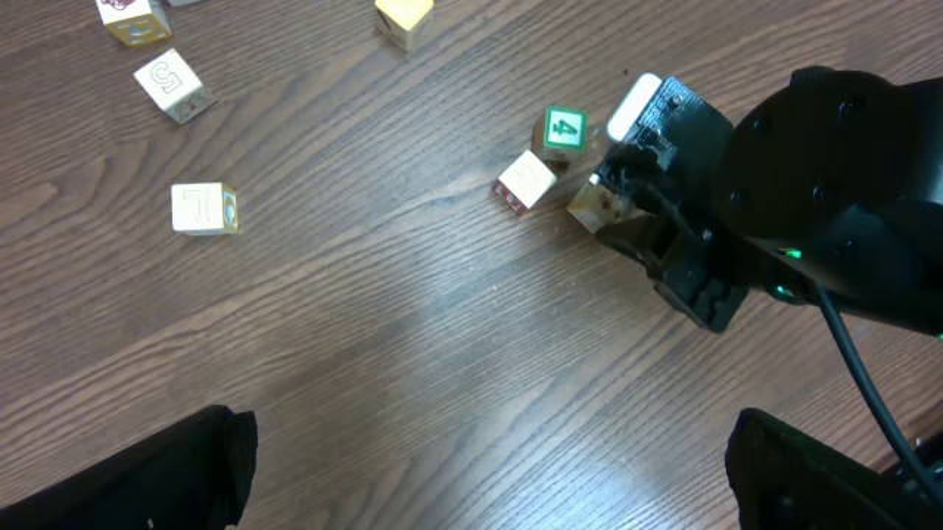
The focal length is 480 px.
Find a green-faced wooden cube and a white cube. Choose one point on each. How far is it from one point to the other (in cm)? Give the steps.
Green-faced wooden cube: at (562, 127), depth ≈ 33.6 cm
White cube: at (168, 80), depth ≈ 30.1 cm
Difference across the image ≈ 25.7 cm
Depth difference = 33.6 - 30.1 = 3.5 cm
Straight-line distance = √(difference across the image² + depth difference²) = √(25.7² + 3.5²) = 25.9 cm
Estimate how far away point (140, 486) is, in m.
0.067
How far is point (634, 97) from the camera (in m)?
0.234
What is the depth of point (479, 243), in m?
0.355
